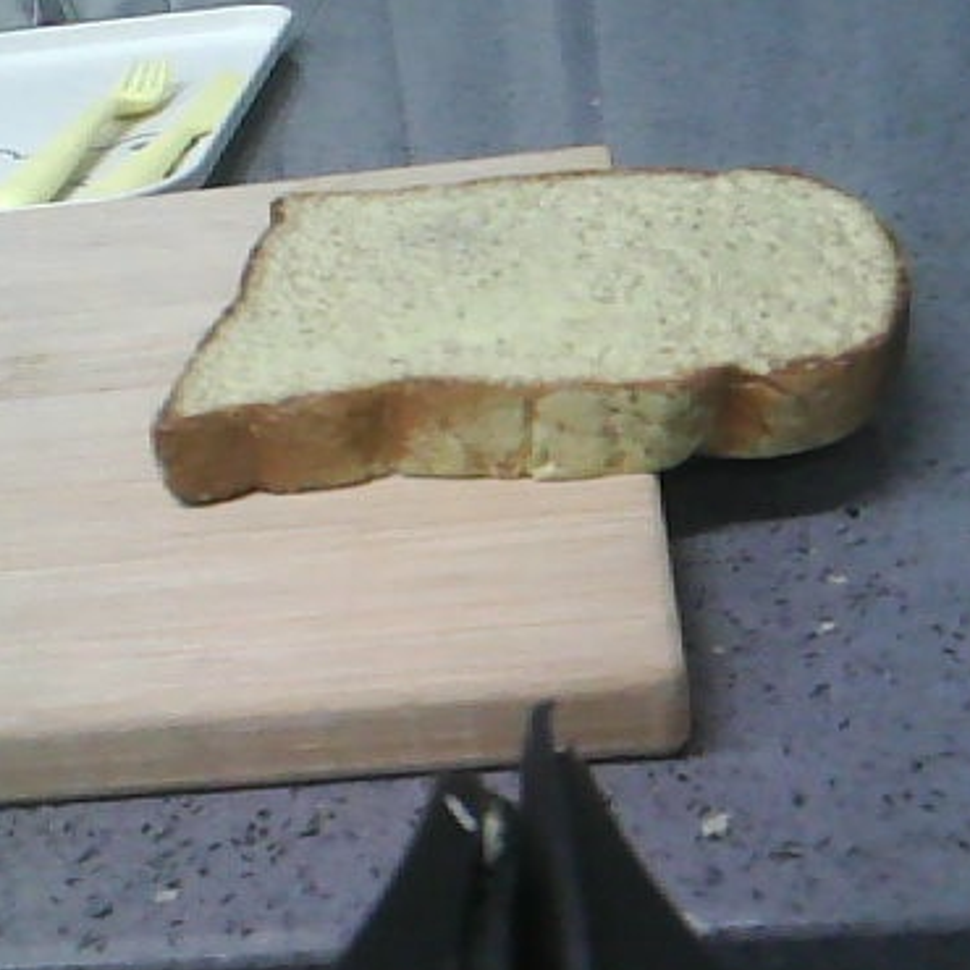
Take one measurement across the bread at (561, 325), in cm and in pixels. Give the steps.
Actual span ≈ 13.9 cm
Endpoints: (197, 350), (906, 302)
Apparent span = √((906 - 197)² + (350 - 302)²) = 711 px
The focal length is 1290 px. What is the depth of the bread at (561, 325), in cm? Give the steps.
Depth = focal length · actual span / apparent span = 1290 · 13.9 / 711 = 25.2 cm
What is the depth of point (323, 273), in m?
0.29
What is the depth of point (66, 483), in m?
0.26
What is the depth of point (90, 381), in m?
0.29
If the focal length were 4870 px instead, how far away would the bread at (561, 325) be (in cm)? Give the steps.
Depth = focal length · actual span / apparent span = 4870 · 13.9 / 711 = 95.2 cm
